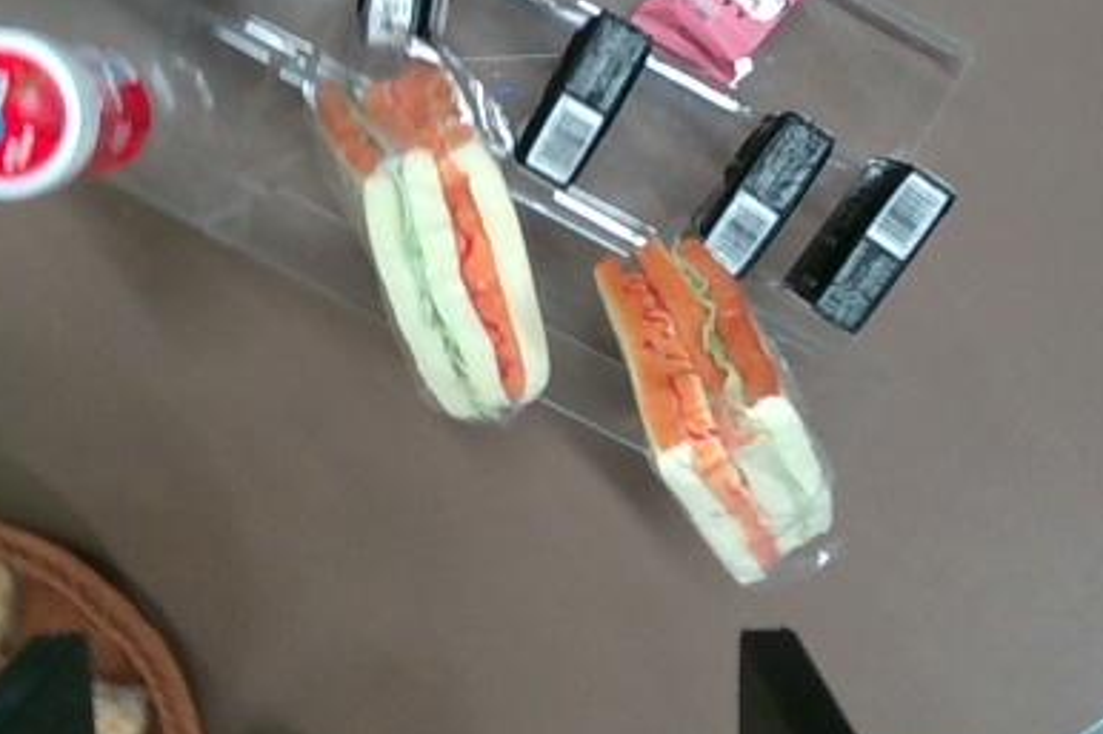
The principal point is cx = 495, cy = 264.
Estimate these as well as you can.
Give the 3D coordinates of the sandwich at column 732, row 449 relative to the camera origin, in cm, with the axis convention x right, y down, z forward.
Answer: (7.7, 6.0, 35.7)
